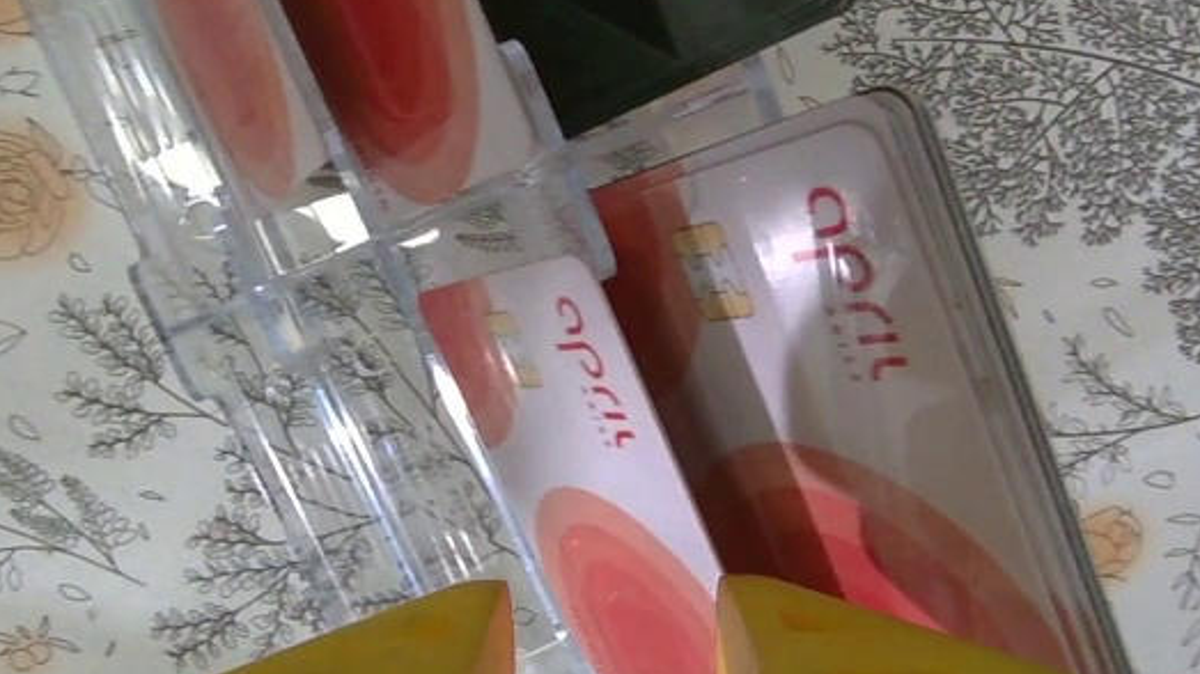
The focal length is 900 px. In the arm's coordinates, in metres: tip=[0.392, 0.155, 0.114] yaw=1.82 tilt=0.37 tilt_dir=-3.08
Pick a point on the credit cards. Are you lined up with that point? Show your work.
Credit cards: at (620, 510)
Going straight down, the gripper lands at: (605, 557)
Error right in the image ≈ 0.002 m
Error up in the image ≈ 0.007 m
Image right, in the arm's axes = (cos(yaw), sin(yaw)) = (cos(1.82), sin(1.82)) = (-0.247, 0.969)
Image up, in the arm's axes = (-sin(yaw), cos(yaw)) = (-0.969, -0.247)
Move = error right * image right + error up * image up = 0.002 * (-0.247, 0.969) + 0.007 * (-0.969, -0.247) = (-0.007, 0.000) m
Target = tip + move = (0.392, 0.155) + (-0.007, 0.000) = (0.385, 0.155) m
Length of the move = sqrt((-0.007)^2 + 0.000^2) = 0.007 m
Lined up (within 0.02 m)? 0.007 < 0.02, so yes
